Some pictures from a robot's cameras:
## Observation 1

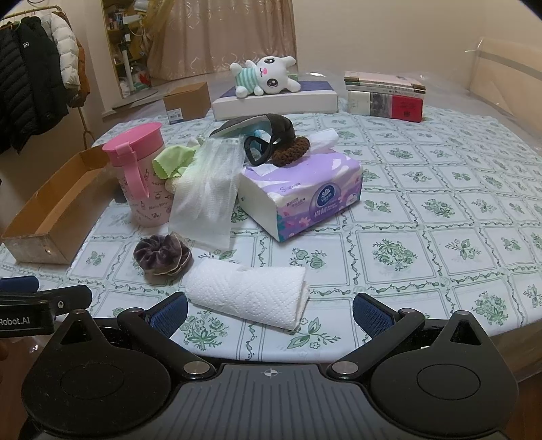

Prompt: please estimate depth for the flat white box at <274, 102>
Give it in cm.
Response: ~62.9 cm.

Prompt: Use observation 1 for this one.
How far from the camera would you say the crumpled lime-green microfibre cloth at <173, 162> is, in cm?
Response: ~30.7 cm.

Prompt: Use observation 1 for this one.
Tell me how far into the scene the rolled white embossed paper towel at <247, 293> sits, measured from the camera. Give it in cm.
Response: ~22.1 cm.

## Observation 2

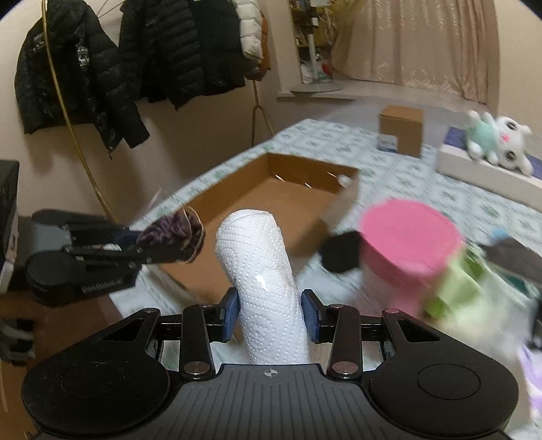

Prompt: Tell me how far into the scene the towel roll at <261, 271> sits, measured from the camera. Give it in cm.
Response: ~12.3 cm.

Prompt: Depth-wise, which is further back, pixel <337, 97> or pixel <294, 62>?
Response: Pixel <294, 62>.

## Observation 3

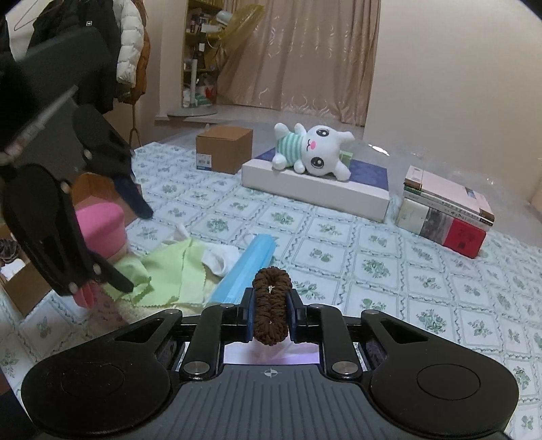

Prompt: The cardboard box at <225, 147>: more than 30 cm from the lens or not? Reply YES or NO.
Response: YES.

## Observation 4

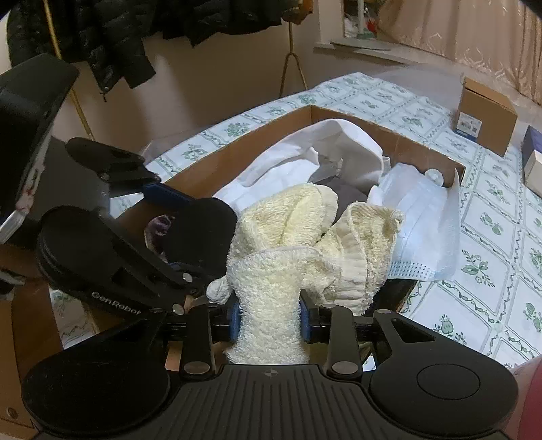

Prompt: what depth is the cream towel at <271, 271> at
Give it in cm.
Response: ~11.2 cm.

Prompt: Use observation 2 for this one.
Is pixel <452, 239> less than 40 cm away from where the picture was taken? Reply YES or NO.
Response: YES.

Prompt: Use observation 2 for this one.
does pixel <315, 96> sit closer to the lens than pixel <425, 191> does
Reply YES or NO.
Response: NO.

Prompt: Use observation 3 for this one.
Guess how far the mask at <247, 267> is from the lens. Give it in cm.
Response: ~30.6 cm.

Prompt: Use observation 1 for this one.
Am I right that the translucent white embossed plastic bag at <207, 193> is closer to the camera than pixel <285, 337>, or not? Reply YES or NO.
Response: NO.

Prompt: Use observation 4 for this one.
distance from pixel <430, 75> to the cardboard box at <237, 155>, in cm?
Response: ~87.0 cm.

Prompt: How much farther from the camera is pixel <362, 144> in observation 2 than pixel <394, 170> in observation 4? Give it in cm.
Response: 41.7 cm.

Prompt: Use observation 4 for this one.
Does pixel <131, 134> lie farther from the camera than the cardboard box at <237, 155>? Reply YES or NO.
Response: YES.

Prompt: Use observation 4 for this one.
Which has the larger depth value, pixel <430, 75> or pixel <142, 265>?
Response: Pixel <430, 75>.

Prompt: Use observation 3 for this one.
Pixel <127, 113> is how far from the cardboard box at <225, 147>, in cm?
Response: ~130.6 cm.

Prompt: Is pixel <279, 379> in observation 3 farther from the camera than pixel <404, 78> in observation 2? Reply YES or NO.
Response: NO.

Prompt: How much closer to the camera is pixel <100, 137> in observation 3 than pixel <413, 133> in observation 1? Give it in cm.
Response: 33.1 cm.

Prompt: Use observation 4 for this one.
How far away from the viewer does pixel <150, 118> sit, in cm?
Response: ~108.8 cm.

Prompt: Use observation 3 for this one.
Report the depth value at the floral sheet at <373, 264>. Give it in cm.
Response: ~40.7 cm.

